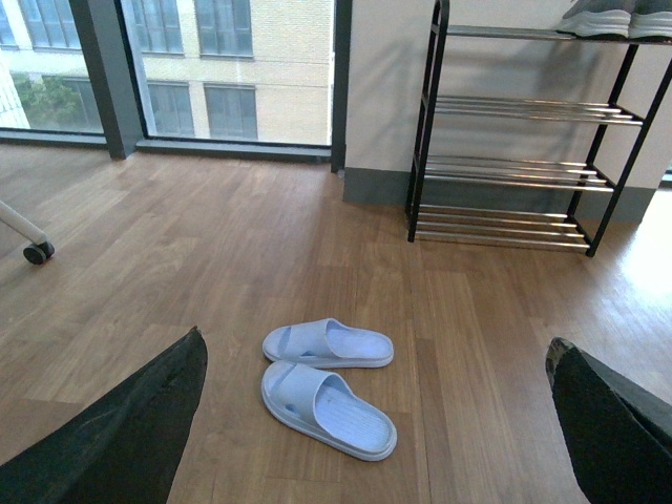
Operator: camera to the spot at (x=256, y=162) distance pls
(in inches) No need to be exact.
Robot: 68 inches.
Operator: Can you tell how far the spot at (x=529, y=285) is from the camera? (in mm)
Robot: 991 millimeters.
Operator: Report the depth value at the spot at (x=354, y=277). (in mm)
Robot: 1001 millimeters.
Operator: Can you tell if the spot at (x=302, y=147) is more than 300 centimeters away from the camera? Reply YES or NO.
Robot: NO.
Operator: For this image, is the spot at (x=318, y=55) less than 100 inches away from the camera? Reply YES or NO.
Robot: YES.
